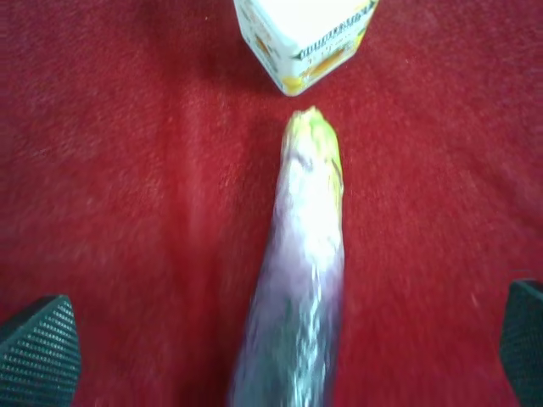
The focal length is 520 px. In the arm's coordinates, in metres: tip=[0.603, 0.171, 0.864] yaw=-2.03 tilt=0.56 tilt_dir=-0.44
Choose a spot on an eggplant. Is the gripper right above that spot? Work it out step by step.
Eggplant: pixel (300, 279)
Spot straight below the gripper: (287, 307)
Error right in the image ≈ 0.006 m
Error up in the image ≈ 0.011 m
Image right, in the arm's axes = (cos(yaw), sin(yaw)) = (cos(-2.03), sin(-2.03)) = (-0.443, -0.896)
Image up, in the arm's axes = (-sin(yaw), cos(yaw)) = (0.896, -0.443)
Move = error right × image right + error up × image up = 0.006 × (-0.443, -0.896) + 0.011 × (0.896, -0.443) = (0.007, -0.010) m
Goal = tip + move = (0.603, 0.171) + (0.007, -0.010) = (0.610, 0.161) m
Distance to move = √(0.007² + (-0.010)²) = 0.012 m
Lined up (within 0.02 m)? 0.012 < 0.02, so yes
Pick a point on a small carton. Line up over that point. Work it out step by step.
Small carton: pixel (305, 38)
Spot straight below the gripper: (287, 307)
Error right in the image ≈ 0.008 m
Error up in the image ≈ 0.088 m
Image right, in the arm's axes = (cos(yaw), sin(yaw)) = (cos(-2.03), sin(-2.03)) = (-0.443, -0.896)
Image up, in the arm's axes = (-sin(yaw), cos(yaw)) = (0.896, -0.443)
Move = error right × image right + error up × image up = 0.008 × (-0.443, -0.896) + 0.088 × (0.896, -0.443) = (0.075, -0.046) m
Goal = tip + move = (0.603, 0.171) + (0.075, -0.046) = (0.678, 0.125) m
Distance to move = √(0.075² + (-0.046)²) = 0.088 m
Lined up before moving (within 0.02 m)? 0.088 ≥ 0.02, so no
